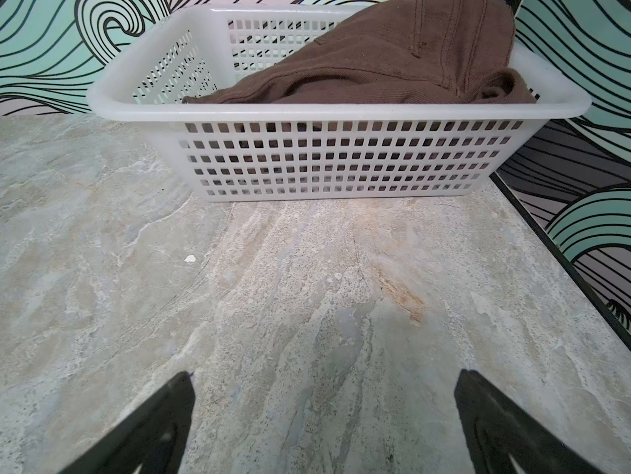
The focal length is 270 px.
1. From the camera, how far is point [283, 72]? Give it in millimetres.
234 millimeters
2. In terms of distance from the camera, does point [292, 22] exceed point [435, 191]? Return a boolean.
True
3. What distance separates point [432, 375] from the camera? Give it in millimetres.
170 millimeters
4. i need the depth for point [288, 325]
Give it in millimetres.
191 millimeters
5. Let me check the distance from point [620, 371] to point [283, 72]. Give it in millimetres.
326 millimeters
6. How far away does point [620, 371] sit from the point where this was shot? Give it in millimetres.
171 millimeters
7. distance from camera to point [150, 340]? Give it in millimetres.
185 millimeters
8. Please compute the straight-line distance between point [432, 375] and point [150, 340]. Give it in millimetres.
189 millimeters
